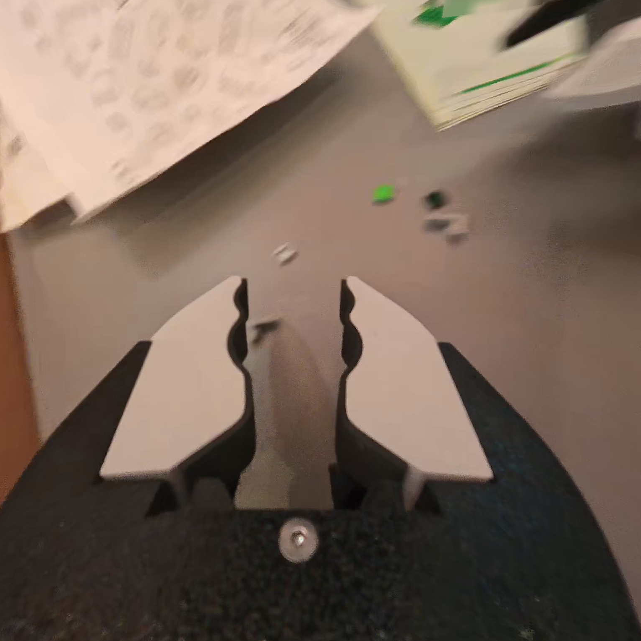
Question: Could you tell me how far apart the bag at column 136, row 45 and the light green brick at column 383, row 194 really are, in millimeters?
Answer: 156

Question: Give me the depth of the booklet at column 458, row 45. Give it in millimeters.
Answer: 200

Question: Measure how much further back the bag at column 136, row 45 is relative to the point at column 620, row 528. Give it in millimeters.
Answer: 24

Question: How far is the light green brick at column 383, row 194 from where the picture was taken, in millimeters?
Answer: 178

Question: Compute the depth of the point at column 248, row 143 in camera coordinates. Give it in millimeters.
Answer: 196

